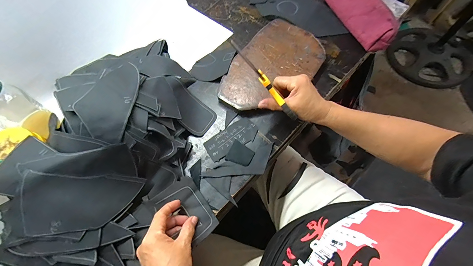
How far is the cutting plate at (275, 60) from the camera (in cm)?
50.5
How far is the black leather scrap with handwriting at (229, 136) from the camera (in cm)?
45.2
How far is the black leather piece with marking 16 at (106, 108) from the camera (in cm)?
36.7
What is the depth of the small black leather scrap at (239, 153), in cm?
43.4
